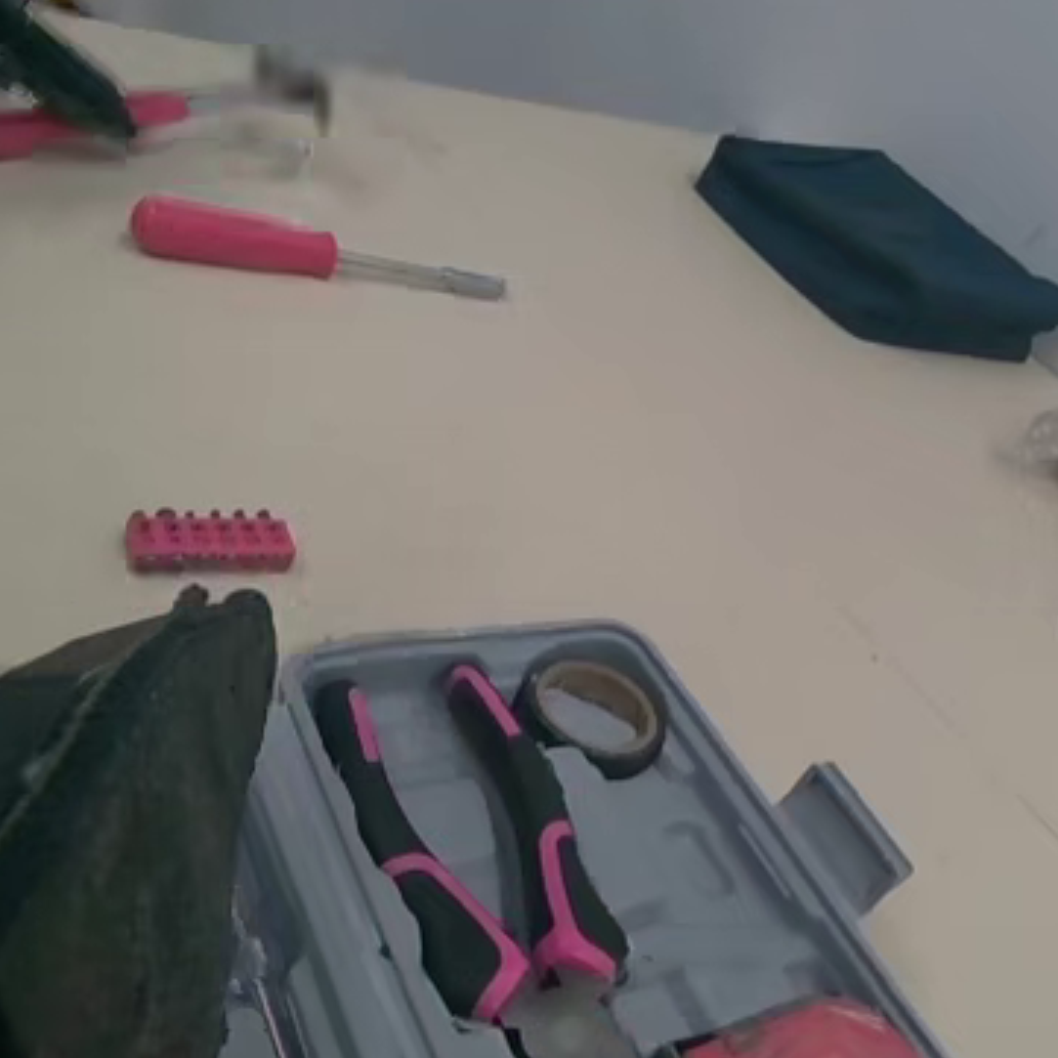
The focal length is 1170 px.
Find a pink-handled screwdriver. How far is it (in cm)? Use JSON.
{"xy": [180, 230], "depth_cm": 47.6}
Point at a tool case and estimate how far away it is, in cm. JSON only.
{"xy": [742, 895], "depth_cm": 30.2}
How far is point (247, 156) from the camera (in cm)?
58.8
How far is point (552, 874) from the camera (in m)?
0.28
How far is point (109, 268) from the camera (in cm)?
46.0
